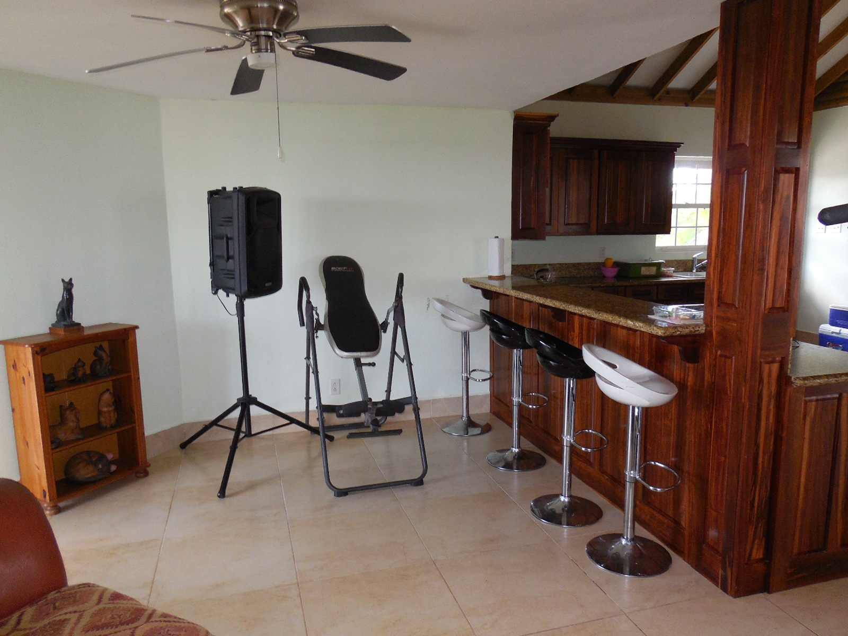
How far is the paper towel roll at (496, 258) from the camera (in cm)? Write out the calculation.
Opposite edges: (495, 236), (496, 279)
Physical span ≈ 33.6 cm
Span in pixels = √((496 - 495)² + (279 - 236)²) = 43 px
Focal length ≈ 610 px
Distance = focal length × physical span / span in pixels = 610 × 33.6 / 43 = 476.7 cm
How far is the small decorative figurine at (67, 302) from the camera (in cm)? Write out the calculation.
Opposite edges: (61, 279), (67, 328)
Physical span ≈ 27.7 cm
Span in pixels = √((67 - 61)² + (328 - 279)²) = 49 px
Distance = focal length × physical span / span in pixels = 610 × 27.7 / 49 = 344.8 cm
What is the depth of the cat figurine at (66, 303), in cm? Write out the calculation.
Opposite edges: (61, 279), (67, 327)
Physical span ≈ 27.6 cm
Span in pixels = √((67 - 61)² + (327 - 279)²) = 48 px
Distance = focal length × physical span / span in pixels = 610 × 27.6 / 48 = 350.8 cm
